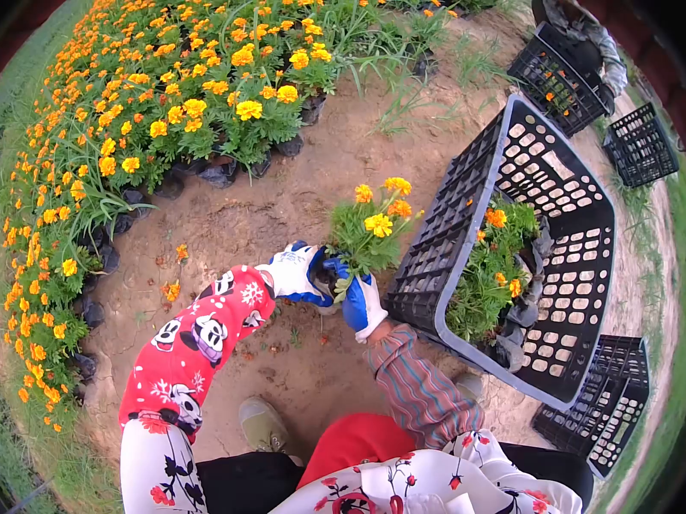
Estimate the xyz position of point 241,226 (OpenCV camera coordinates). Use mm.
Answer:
(-219, -69, 538)

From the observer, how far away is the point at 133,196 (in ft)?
1.56

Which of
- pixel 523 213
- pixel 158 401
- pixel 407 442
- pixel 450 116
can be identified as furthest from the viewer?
pixel 450 116

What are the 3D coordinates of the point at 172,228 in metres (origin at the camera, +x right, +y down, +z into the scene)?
(-0.394, -0.072, 0.518)

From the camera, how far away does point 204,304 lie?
291 millimetres

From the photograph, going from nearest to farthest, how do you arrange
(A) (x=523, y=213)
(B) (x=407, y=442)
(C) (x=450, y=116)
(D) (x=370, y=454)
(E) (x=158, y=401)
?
1. (E) (x=158, y=401)
2. (D) (x=370, y=454)
3. (B) (x=407, y=442)
4. (A) (x=523, y=213)
5. (C) (x=450, y=116)

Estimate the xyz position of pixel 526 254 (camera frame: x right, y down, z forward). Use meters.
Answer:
(0.424, -0.013, 0.498)

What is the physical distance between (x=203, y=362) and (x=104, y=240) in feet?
1.65

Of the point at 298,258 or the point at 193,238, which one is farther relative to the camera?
the point at 193,238

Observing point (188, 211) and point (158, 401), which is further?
point (188, 211)

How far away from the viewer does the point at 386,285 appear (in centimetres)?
52.4

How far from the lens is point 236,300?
31.2cm

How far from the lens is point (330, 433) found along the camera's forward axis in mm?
361

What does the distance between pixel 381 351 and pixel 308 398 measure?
0.26m

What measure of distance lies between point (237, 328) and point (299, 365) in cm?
23.4

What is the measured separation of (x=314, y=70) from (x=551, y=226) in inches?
26.06

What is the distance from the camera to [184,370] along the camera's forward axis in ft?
0.72

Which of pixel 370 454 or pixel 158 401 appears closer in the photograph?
pixel 158 401

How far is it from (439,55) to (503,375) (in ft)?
2.95

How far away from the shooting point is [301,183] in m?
0.55

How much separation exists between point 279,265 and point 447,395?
1.009ft

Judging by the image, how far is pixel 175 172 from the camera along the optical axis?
0.48 meters

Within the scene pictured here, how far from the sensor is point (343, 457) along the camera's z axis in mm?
311
